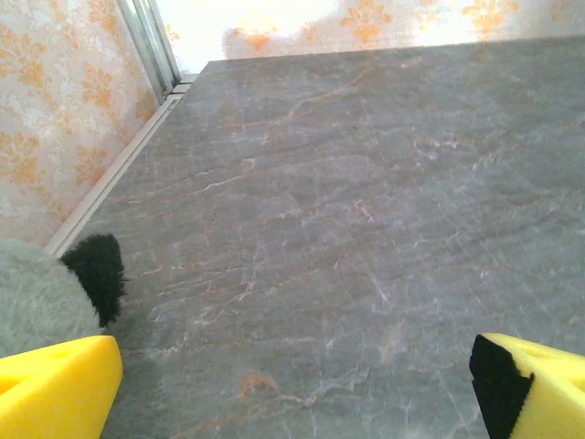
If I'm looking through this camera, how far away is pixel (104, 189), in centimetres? 35.5 cm
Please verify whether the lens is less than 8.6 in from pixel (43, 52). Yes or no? no
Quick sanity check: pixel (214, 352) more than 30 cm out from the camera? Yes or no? no
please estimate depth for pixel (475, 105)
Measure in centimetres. 34.1 cm
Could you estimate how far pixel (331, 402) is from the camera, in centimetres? 17.4 cm
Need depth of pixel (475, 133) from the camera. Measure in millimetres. 310 mm
